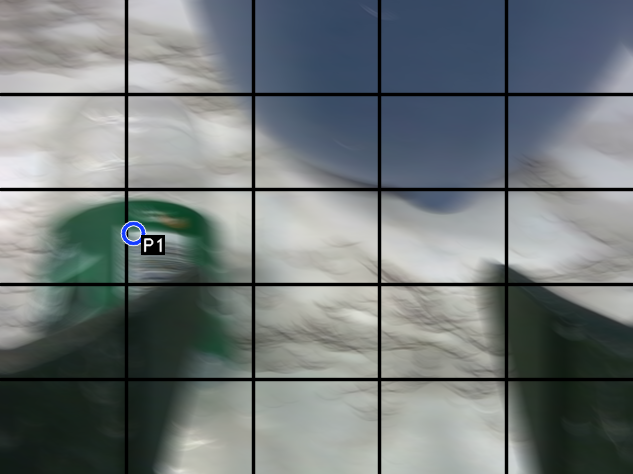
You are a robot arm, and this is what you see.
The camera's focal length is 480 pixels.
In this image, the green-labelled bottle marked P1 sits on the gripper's left.
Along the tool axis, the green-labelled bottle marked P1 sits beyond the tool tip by 15 mm.
